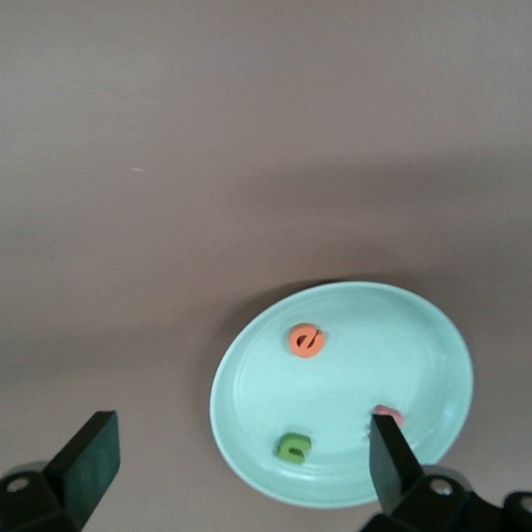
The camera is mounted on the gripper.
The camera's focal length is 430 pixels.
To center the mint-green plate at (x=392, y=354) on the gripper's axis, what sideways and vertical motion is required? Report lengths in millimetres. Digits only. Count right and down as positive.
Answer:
(103, 27)
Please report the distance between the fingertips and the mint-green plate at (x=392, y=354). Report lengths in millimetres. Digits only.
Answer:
198
